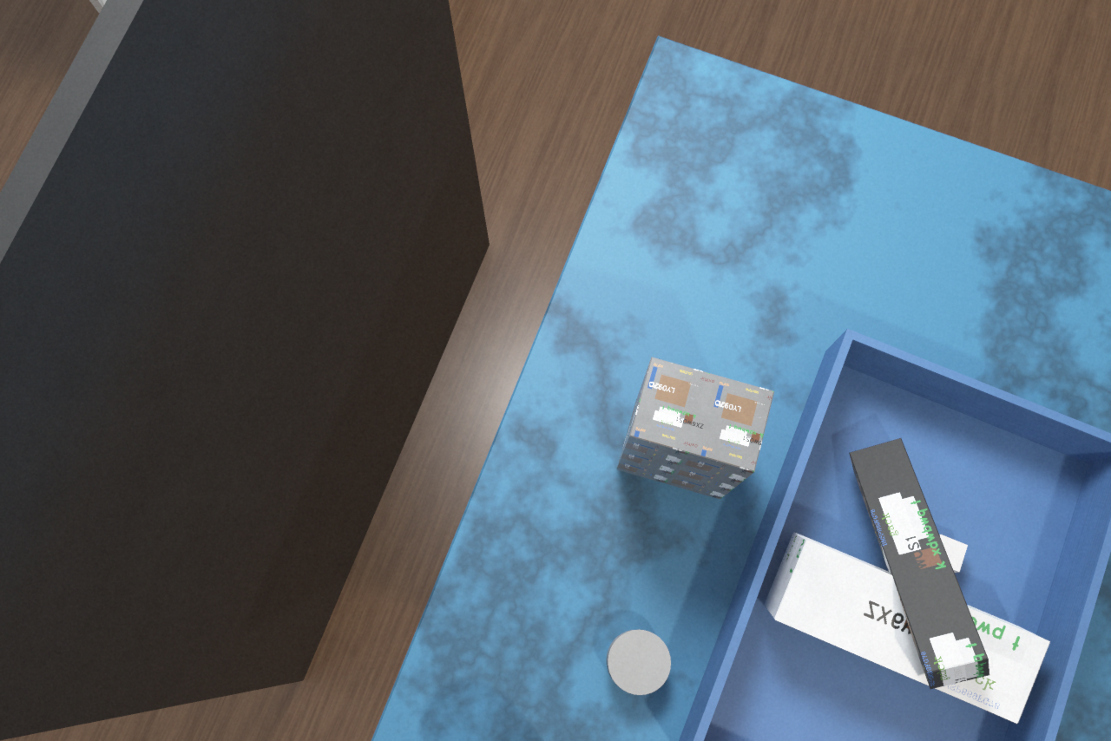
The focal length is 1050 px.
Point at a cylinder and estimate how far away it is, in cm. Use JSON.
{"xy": [638, 662], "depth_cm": 87.7}
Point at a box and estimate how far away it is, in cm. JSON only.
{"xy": [694, 429], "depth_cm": 78.4}
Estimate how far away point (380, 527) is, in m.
1.77
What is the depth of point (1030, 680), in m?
0.83
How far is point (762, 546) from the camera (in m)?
0.87
